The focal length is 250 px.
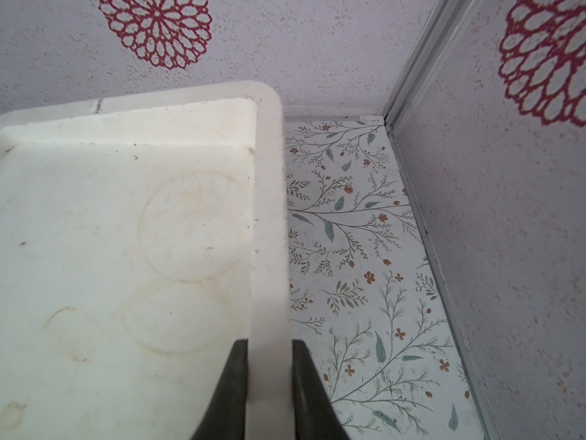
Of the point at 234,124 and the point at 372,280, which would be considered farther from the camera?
the point at 372,280

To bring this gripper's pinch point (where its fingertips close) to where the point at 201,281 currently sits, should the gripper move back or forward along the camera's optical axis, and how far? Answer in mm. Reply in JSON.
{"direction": "forward", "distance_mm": 25}

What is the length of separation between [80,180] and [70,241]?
0.127 ft

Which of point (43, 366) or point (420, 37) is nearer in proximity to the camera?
point (43, 366)

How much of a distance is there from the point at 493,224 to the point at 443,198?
0.322ft

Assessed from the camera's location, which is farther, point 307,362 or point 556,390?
point 556,390

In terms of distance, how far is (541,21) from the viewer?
309 millimetres

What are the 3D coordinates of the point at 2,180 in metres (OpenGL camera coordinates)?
(-0.190, 0.024, -0.142)

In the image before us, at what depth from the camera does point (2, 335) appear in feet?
0.350

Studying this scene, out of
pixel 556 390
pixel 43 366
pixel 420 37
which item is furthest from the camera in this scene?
pixel 420 37

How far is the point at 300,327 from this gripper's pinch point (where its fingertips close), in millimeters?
274

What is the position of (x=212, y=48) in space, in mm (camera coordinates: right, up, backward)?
(-146, 287, -424)

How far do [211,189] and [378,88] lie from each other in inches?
20.18

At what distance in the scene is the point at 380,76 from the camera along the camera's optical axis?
51.3cm

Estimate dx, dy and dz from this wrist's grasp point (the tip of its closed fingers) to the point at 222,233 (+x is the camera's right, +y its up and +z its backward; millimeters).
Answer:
(-30, 43, -35)

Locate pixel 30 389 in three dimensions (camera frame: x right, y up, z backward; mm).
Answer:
(-116, -70, -99)

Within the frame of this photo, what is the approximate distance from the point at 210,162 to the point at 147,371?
0.351 ft

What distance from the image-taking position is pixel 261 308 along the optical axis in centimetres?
9.0

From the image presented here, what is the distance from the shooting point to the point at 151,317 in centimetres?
11.3

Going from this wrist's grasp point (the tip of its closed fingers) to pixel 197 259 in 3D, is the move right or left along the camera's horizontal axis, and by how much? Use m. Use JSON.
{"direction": "left", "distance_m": 0.042}

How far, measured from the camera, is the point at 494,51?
14.34 inches

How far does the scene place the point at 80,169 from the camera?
0.146 metres

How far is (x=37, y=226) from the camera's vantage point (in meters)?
0.129

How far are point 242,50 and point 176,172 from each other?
15.32 inches

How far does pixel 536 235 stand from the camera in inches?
12.82

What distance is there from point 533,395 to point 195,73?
679 millimetres

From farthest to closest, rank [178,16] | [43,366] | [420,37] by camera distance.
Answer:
[420,37]
[178,16]
[43,366]
